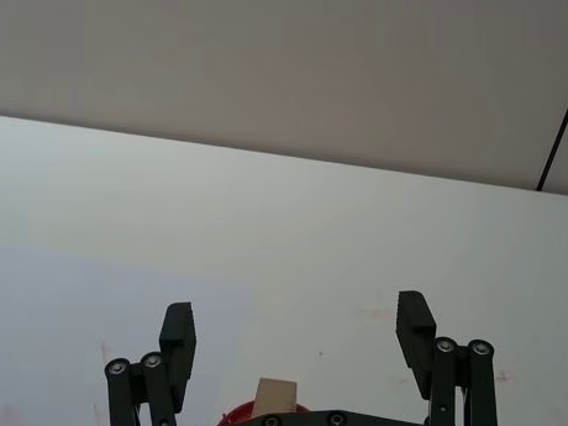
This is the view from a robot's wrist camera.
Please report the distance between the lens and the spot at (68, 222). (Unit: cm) roughly 38.1 cm
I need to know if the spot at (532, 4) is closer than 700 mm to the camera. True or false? true
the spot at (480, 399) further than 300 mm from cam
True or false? false
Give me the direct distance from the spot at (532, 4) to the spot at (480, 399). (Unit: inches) roughly 14.4 in
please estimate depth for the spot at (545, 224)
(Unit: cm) roughly 42.4 cm
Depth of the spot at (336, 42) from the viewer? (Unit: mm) roughly 421 mm
